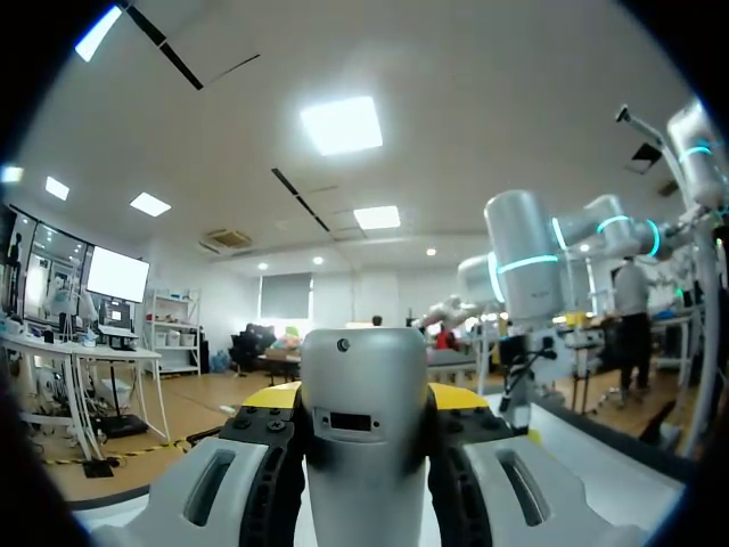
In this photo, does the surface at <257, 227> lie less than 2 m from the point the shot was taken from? No.
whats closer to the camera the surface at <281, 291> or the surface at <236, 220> The surface at <236, 220>.
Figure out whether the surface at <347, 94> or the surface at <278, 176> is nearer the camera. The surface at <347, 94>.
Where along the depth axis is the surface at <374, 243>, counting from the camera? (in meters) About 4.23 m.
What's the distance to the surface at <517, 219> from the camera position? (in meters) About 0.29 m.
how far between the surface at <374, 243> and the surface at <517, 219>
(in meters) About 3.99 m.
